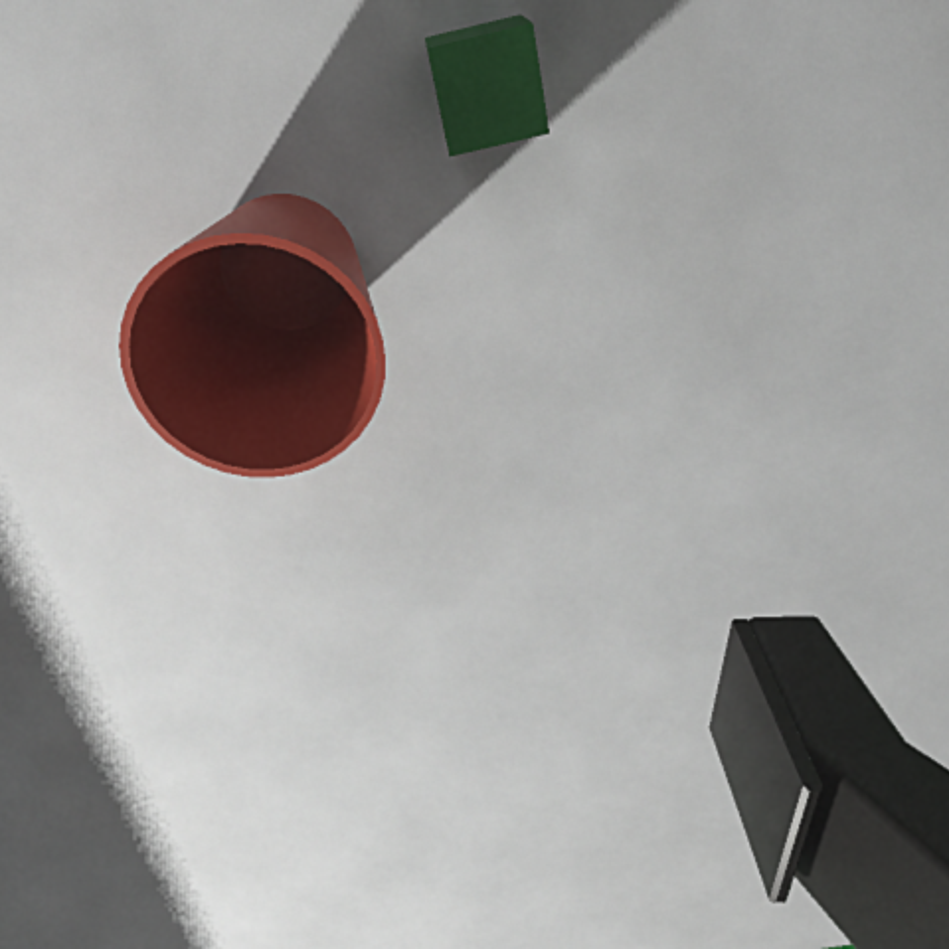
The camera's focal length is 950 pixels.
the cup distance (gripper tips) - 28.1 centimeters
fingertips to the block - 25.6 centimeters
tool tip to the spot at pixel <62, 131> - 30.9 centimeters
